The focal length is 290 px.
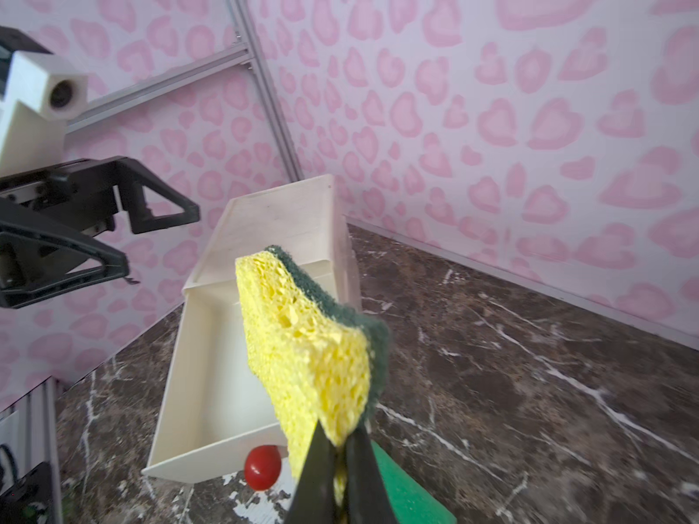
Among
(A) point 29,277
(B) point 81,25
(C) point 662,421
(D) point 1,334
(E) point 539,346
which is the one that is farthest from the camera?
(D) point 1,334

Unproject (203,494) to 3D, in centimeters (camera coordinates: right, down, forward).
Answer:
(-19.7, 29.2, 38.5)

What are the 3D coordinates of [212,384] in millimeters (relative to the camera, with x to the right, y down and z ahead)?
(-158, 132, 332)

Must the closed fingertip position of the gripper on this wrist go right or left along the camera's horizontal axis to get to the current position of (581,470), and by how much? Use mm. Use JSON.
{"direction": "right", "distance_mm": 254}

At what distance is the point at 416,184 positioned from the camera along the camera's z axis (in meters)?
0.602

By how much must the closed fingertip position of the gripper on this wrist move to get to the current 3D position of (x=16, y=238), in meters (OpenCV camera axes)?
(-0.194, -0.064, 0.070)

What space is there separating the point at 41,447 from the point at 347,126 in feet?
2.653

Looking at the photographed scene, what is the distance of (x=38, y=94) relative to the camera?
17.5 centimetres

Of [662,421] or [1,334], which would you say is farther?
[1,334]

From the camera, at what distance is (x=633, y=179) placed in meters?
0.371

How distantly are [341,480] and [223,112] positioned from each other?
2.643 feet

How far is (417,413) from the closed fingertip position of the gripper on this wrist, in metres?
0.352

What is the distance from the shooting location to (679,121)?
320 millimetres

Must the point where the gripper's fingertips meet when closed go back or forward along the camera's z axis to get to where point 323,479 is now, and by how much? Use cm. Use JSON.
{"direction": "back", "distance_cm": 2.8}

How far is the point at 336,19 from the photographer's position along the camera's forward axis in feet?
1.708

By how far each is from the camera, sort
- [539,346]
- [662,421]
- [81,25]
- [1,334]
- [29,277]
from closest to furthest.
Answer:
1. [29,277]
2. [662,421]
3. [539,346]
4. [81,25]
5. [1,334]

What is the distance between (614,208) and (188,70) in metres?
0.775

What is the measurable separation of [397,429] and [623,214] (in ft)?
1.291

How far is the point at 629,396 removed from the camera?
1.205 ft

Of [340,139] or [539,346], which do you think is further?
[340,139]

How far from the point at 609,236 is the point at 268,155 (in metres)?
0.751

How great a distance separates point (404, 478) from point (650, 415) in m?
0.290

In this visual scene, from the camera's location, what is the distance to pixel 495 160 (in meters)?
0.471

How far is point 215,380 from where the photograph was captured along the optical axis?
1.099 ft

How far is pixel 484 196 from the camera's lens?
51.5 centimetres

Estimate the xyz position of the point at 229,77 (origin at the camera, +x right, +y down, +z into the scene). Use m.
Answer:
(-0.287, -0.409, 0.688)

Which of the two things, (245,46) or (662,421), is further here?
(245,46)
